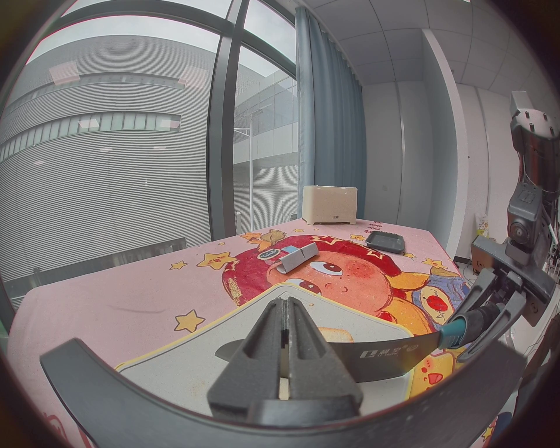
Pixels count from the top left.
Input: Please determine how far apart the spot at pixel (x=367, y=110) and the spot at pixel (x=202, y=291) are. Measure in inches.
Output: Just about 129.4 in.
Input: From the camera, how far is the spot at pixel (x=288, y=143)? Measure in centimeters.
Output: Close to 114.8 cm.
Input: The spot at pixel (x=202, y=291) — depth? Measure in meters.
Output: Its depth is about 0.203 m.
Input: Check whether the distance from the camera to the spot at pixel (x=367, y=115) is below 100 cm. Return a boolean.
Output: false
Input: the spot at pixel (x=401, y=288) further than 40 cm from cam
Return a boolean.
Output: false
